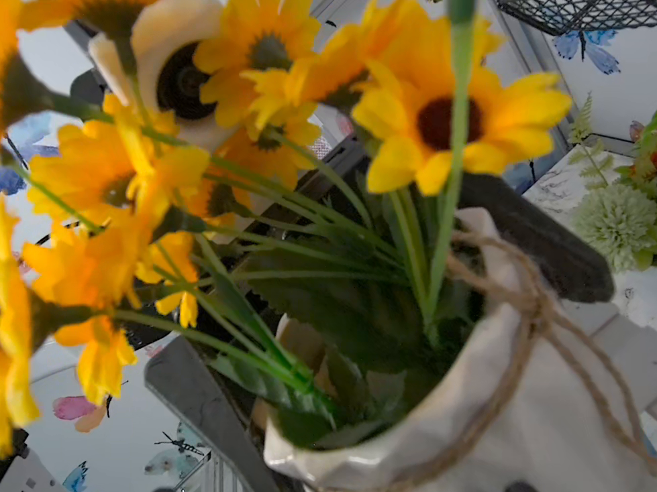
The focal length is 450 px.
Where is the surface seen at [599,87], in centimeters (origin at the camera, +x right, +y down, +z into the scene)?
(37.5, -20.4, 63.0)

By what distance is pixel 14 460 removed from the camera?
37.1cm

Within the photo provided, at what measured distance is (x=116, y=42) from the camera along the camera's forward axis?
8.4 centimetres

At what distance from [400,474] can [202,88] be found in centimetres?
8.6

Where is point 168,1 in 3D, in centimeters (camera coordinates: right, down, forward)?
(-3.1, -4.4, 8.7)

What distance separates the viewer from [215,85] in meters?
0.099

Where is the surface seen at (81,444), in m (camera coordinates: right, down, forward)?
(-0.413, 0.309, 0.743)

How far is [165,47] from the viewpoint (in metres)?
0.090

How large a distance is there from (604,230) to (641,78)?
1.060 feet

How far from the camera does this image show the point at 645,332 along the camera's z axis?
154mm

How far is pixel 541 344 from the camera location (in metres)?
0.092

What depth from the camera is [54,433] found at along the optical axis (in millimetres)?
727

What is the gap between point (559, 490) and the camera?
0.094 m

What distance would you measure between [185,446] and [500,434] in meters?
0.815

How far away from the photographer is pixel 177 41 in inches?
3.58
